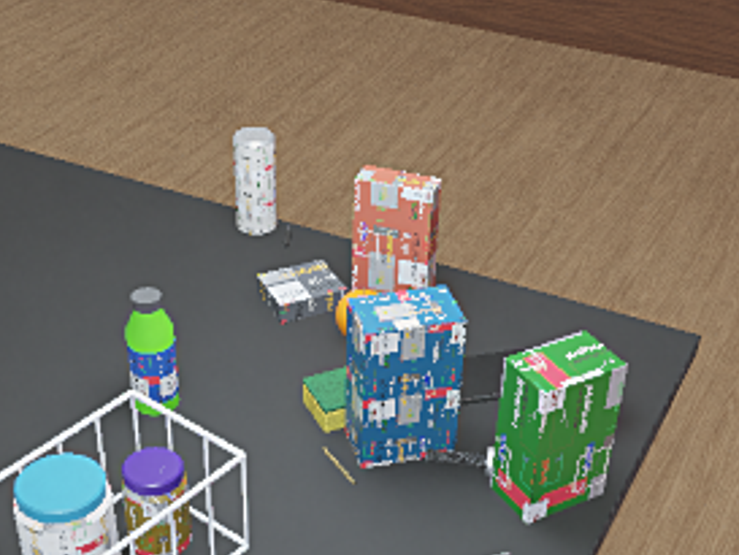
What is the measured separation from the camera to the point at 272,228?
5.445ft

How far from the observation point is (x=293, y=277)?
1524 millimetres

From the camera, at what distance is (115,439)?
4.262 ft

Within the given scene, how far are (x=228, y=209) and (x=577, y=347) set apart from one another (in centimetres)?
67.7

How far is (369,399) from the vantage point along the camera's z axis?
1.224 m

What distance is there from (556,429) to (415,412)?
15.9cm

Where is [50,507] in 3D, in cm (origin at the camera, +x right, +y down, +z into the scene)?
(-26.2, 18.8, 100.3)

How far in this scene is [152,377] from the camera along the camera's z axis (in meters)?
1.309

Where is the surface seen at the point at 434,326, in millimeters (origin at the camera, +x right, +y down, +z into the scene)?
(62, 47, 1198)

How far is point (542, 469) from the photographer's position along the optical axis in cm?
117.6

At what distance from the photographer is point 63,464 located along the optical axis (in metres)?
1.049

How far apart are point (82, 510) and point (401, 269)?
57.7 cm

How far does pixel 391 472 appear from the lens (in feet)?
4.158

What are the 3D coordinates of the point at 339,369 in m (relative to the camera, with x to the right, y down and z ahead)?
(-0.033, 0.100, 1.361)

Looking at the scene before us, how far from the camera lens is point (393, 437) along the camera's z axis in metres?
1.260
